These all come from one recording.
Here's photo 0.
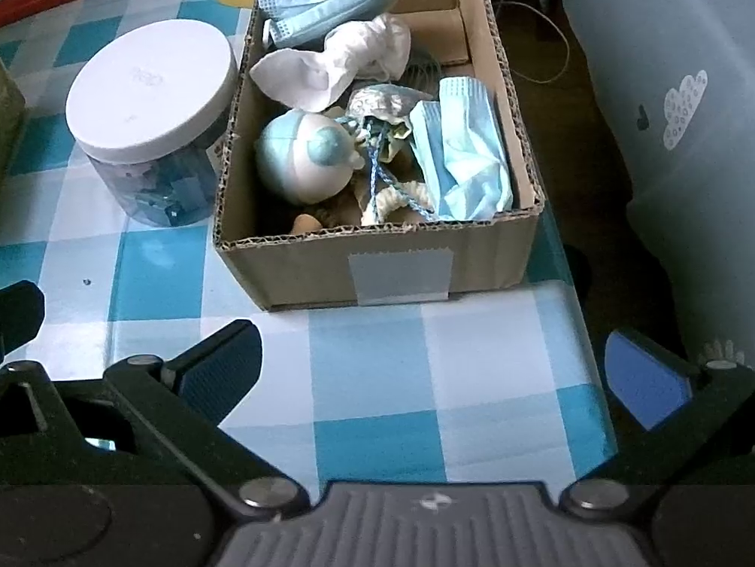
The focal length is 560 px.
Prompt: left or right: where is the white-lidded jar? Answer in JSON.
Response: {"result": "left"}

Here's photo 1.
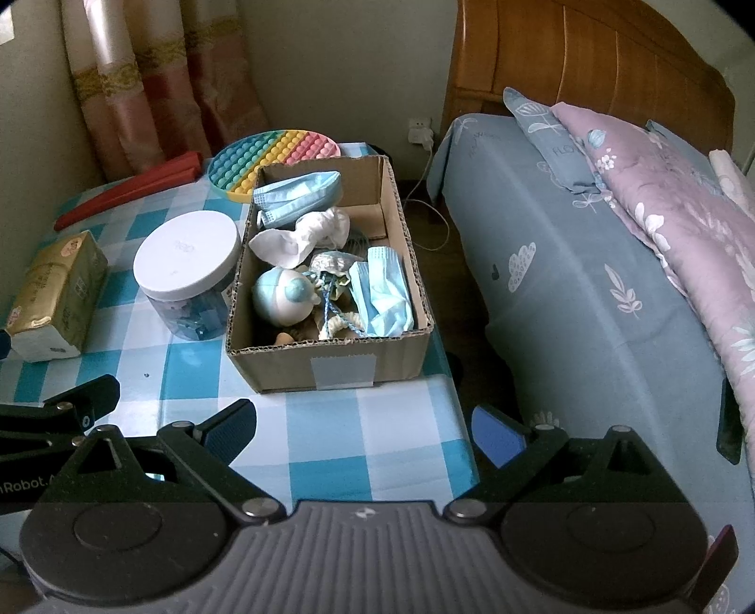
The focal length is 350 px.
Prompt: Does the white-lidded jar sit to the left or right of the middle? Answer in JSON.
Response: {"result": "left"}

